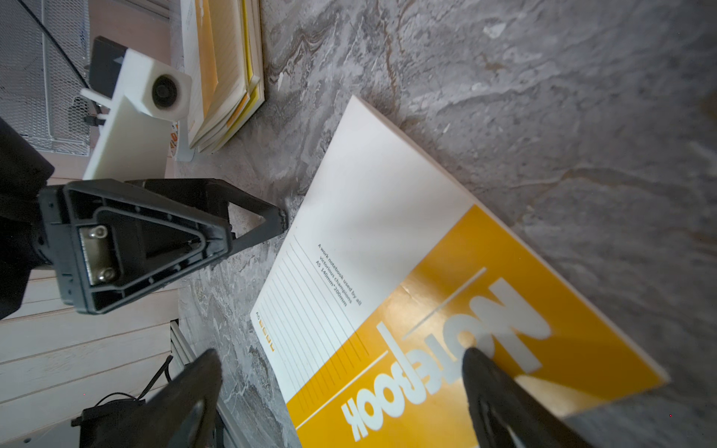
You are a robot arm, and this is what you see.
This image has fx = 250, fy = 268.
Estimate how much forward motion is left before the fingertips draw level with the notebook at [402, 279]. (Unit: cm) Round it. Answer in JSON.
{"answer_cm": 3}
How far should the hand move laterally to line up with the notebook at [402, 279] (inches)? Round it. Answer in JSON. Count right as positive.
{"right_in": 1}
